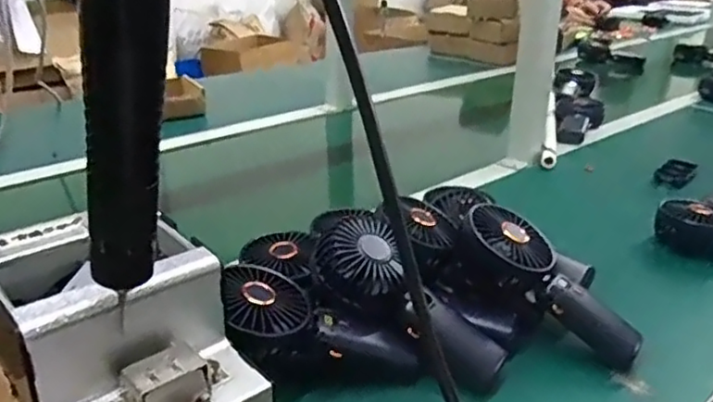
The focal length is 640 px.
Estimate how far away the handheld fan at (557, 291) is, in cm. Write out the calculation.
Endpoints: (459, 227), (641, 339)
Physical span: about 19.1 cm
Span in the image = sqrt((641 - 459)^2 + (339 - 227)^2) = 214 px
Depth = focal length * physical span / span in the image = 640 * 19.1 / 214 = 57.1 cm
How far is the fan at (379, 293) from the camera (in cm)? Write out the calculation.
Endpoints: (328, 229), (484, 395)
Physical span: about 19.3 cm
Span in the image = sqrt((484 - 328)^2 + (395 - 229)^2) = 228 px
Depth = focal length * physical span / span in the image = 640 * 19.3 / 228 = 54.2 cm
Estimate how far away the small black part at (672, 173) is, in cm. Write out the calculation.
Endpoints: (653, 173), (696, 173)
Physical span: about 6.1 cm
Span in the image = 696 - 653 = 43 px
Depth = focal length * physical span / span in the image = 640 * 6.1 / 43 = 90.8 cm
